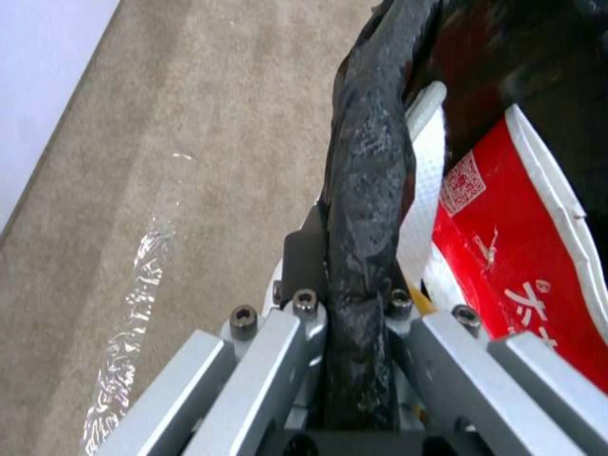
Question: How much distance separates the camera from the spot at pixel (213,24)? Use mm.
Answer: ~734 millimeters.

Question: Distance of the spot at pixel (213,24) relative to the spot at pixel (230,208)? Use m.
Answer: ~0.382 meters.

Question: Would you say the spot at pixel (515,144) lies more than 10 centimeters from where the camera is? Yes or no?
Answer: Yes.

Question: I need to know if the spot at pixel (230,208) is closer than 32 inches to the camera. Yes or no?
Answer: Yes.

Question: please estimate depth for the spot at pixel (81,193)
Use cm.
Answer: ~52.2 centimeters.

